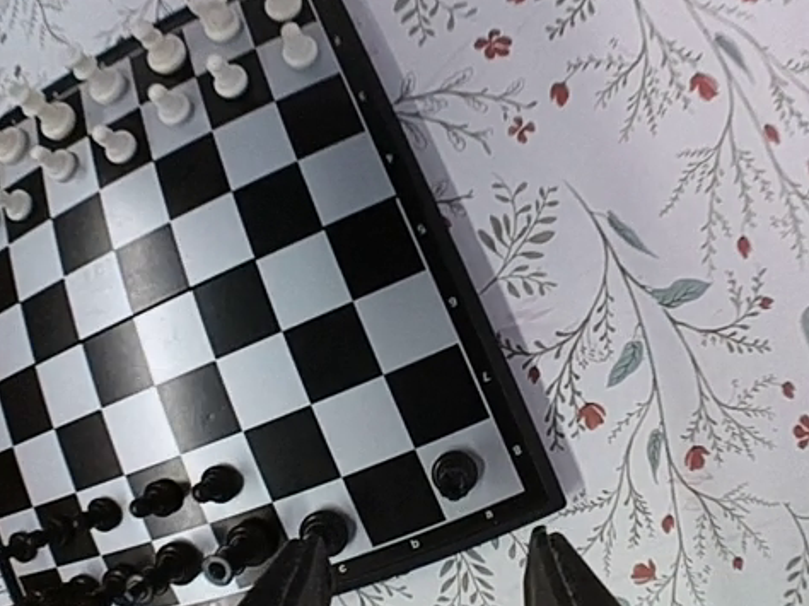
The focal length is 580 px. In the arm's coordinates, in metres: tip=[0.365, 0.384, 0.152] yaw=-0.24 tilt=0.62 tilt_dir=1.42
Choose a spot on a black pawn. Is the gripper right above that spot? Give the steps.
Black pawn: pixel (456, 468)
Going straight down, the gripper lands at: (442, 457)
Error right in the picture ≈ 0.005 m
Error up in the picture ≈ -0.005 m
Picture right, in the arm's axes = (cos(yaw), sin(yaw)) = (cos(-0.24), sin(-0.24)) = (0.971, -0.238)
Picture up, in the arm's axes = (-sin(yaw), cos(yaw)) = (0.238, 0.971)
Move = error right * picture right + error up * picture up = 0.005 * (0.971, -0.238) + (-0.005) * (0.238, 0.971) = (0.004, -0.006) m
Goal = tip + move = (0.365, 0.384) + (0.004, -0.006) = (0.369, 0.378) m
Distance to move = sqrt(0.004^2 + (-0.006)^2) = 0.007 m
Lined up (within 0.02 m)? 0.007 < 0.02, so yes
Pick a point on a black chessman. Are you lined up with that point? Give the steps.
Black chessman: pixel (251, 541)
Going straight down, the gripper lands at: (442, 457)
Error right in the picture ≈ -0.077 m
Error up in the picture ≈ -0.036 m
Picture right, in the arm's axes = (cos(yaw), sin(yaw)) = (cos(-0.24), sin(-0.24)) = (0.971, -0.238)
Picture up, in the arm's axes = (-sin(yaw), cos(yaw)) = (0.238, 0.971)
Move = error right * picture right + error up * picture up = -0.077 * (0.971, -0.238) + (-0.036) * (0.238, 0.971) = (-0.083, -0.017) m
Goal = tip + move = (0.365, 0.384) + (-0.083, -0.017) = (0.282, 0.367) m
Distance to move = sqrt((-0.083)^2 + (-0.017)^2) = 0.085 m
Lined up (within 0.02 m)? 0.085 >= 0.02, so no
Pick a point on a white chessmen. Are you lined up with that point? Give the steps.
White chessmen: pixel (164, 46)
Going straight down, the gripper lands at: (442, 457)
Error right in the picture ≈ -0.125 m
Error up in the picture ≈ 0.183 m
Picture right, in the arm's axes = (cos(yaw), sin(yaw)) = (cos(-0.24), sin(-0.24)) = (0.971, -0.238)
Picture up, in the arm's axes = (-sin(yaw), cos(yaw)) = (0.238, 0.971)
Move = error right * picture right + error up * picture up = -0.125 * (0.971, -0.238) + 0.183 * (0.238, 0.971) = (-0.078, 0.207) m
Goal = tip + move = (0.365, 0.384) + (-0.078, 0.207) = (0.287, 0.591) m
Distance to move = sqrt((-0.078)^2 + 0.207^2) = 0.221 m
Lined up (within 0.02 m)? 0.221 >= 0.02, so no
